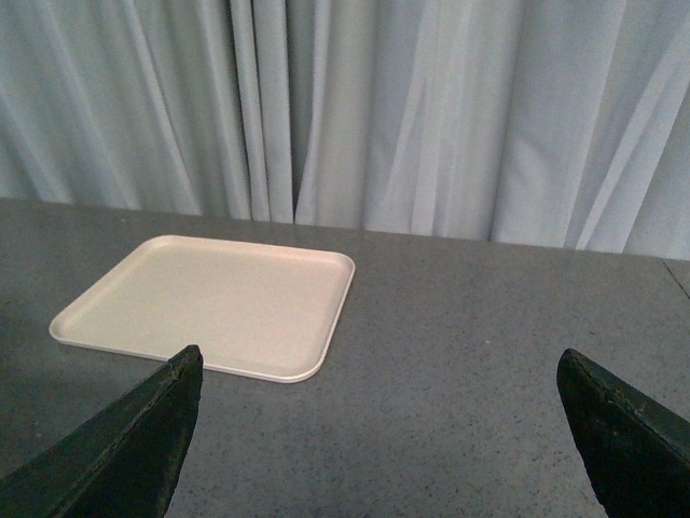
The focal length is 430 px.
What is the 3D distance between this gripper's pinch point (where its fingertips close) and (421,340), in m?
0.369

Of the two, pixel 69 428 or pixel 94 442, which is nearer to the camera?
pixel 94 442

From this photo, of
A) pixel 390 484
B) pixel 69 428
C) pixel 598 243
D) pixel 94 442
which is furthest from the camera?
pixel 598 243

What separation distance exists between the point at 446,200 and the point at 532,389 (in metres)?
0.301

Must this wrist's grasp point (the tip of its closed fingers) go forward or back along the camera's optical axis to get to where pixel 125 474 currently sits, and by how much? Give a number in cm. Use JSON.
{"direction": "back", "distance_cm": 3.0}

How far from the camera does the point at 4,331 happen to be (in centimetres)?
47.3

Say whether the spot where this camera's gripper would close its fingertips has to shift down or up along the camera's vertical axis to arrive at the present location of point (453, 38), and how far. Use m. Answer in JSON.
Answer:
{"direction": "up", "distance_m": 0.281}

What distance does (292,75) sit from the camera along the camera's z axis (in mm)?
571

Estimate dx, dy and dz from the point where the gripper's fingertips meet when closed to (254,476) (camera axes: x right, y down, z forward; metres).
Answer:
(-0.078, 0.141, 0.229)

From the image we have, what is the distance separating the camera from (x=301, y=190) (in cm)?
66.1

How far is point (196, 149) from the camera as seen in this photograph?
0.678 meters

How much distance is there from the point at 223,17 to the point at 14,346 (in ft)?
1.490

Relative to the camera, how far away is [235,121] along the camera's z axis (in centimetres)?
61.4

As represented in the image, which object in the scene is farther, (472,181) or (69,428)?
(472,181)

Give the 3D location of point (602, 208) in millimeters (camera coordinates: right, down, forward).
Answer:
(334, -72, 555)

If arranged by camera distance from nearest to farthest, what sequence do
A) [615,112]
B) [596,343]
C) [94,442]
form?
[94,442]
[596,343]
[615,112]

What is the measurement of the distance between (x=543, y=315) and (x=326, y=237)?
0.321m

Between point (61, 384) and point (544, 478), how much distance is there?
43.7cm

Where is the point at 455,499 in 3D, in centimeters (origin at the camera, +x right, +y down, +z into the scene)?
(8.1, 17.2, 31.3)

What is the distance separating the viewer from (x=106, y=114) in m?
0.662

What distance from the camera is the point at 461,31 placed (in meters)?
0.485

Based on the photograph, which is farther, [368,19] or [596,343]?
[368,19]

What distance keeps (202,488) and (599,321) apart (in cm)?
44.0

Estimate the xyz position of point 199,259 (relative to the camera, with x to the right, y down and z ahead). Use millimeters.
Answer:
(-204, -7, 600)

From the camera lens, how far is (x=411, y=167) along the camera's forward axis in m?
0.584

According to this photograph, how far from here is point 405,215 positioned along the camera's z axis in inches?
25.02

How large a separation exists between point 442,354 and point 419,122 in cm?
29.0
